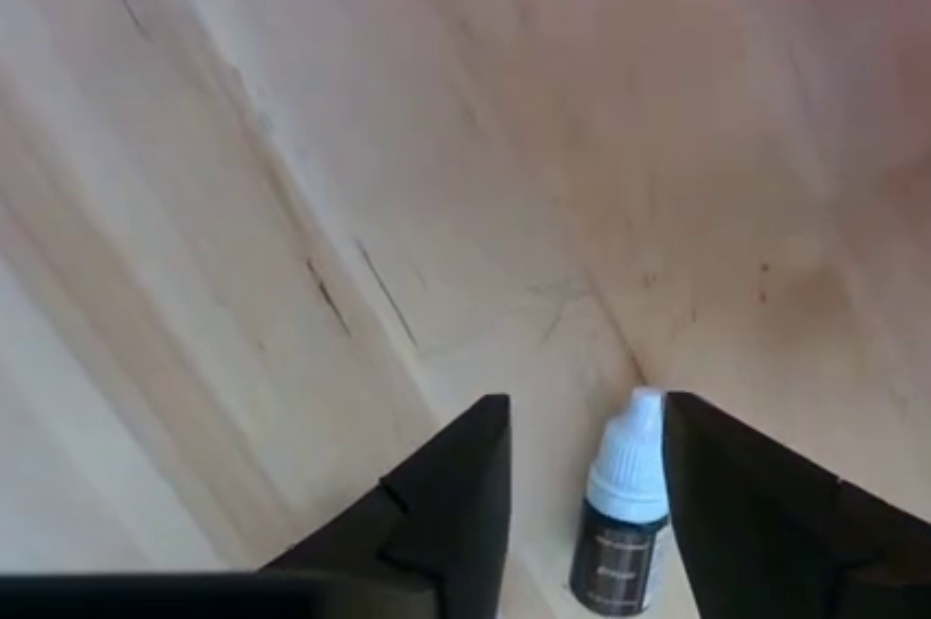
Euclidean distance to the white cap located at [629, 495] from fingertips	0.038 metres.
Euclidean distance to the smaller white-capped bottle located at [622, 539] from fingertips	0.045 metres.
